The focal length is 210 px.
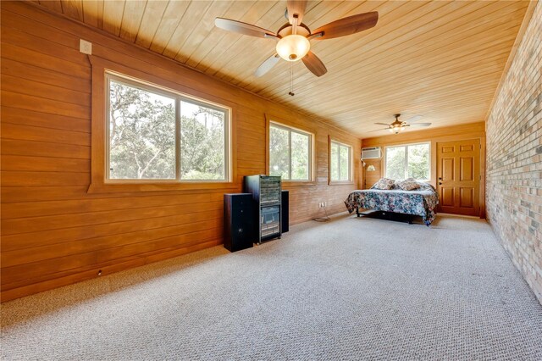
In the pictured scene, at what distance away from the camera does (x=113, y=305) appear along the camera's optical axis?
1705 mm

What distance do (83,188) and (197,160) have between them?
1.32 m

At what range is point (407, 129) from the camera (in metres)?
6.00

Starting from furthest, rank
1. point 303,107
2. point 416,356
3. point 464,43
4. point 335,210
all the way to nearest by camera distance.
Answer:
point 335,210
point 303,107
point 464,43
point 416,356

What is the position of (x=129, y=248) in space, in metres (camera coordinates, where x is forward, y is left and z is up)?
(2.38, 1.64, -0.79)

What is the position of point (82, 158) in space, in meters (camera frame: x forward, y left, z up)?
(2.09, 1.92, 0.22)

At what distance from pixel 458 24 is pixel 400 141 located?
497 cm

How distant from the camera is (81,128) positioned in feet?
6.86

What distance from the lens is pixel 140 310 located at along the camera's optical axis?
164 centimetres

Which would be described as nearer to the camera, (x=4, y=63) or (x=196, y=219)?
(x=4, y=63)

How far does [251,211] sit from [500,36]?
11.8 feet

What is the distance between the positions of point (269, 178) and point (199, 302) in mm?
2030

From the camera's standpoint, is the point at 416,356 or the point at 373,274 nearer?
the point at 416,356

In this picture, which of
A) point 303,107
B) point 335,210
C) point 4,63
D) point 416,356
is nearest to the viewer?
point 416,356

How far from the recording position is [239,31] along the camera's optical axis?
5.90ft

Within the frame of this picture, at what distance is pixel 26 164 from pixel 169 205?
4.27 ft

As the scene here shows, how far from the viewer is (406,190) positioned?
5406 millimetres

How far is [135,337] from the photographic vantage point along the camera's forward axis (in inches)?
53.4

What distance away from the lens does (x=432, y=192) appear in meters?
4.92

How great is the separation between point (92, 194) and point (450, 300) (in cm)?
349

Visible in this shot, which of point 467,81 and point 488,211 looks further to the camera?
point 488,211

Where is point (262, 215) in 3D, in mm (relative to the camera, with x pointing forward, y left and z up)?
(3307, 129, -565)

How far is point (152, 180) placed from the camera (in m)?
2.57
